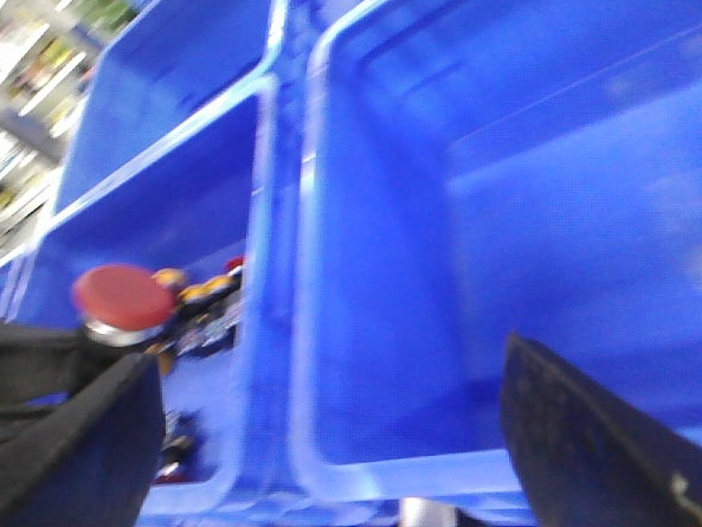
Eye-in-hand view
Which is more near to the fingers, the red button near [118, 295] or the blue box near [503, 172]?
(1) the blue box (2) the red button
=> (2) the red button
